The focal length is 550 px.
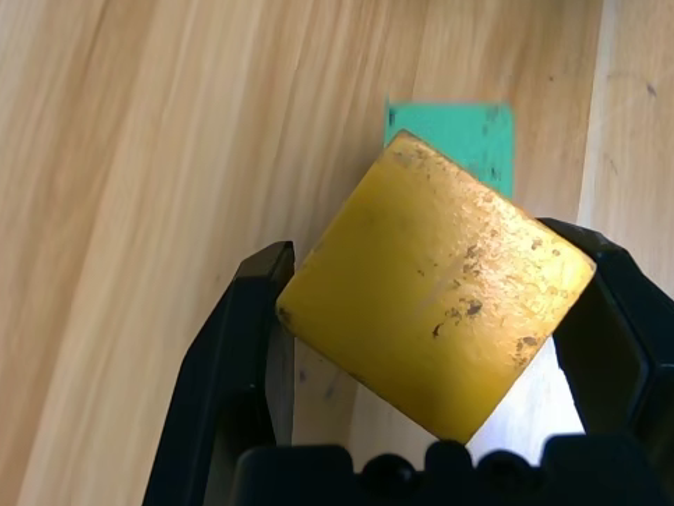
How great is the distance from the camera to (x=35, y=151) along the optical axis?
0.275 meters

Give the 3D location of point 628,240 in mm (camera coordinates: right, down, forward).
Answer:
(124, -5, 232)

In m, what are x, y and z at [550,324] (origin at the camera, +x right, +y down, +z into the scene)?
(0.035, 0.012, 0.091)

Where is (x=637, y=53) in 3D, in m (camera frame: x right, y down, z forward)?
(0.136, -0.091, 0.244)

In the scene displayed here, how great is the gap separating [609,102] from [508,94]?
0.145 feet

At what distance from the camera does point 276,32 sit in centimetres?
26.8

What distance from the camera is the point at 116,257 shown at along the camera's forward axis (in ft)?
0.854

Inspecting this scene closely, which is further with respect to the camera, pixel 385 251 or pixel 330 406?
pixel 330 406

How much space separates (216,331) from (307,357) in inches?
6.01

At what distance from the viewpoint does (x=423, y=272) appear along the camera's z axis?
92 millimetres

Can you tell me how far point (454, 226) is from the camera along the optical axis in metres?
0.091

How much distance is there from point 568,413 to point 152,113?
0.233 m

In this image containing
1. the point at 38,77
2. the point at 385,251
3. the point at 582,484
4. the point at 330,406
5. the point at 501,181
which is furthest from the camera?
the point at 38,77

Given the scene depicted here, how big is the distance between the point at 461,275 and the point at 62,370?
22.5 centimetres

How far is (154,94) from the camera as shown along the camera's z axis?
0.272 meters

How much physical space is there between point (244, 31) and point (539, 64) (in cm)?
14.3

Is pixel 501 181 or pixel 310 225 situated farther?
pixel 310 225

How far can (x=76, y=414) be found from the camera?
0.823ft

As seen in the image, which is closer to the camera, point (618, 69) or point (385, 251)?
point (385, 251)

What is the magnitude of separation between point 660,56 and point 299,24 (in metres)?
0.169

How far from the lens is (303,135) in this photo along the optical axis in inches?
10.16

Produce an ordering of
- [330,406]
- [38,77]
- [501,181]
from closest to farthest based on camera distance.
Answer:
[501,181] → [330,406] → [38,77]

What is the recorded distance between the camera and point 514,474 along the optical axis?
2.36 inches
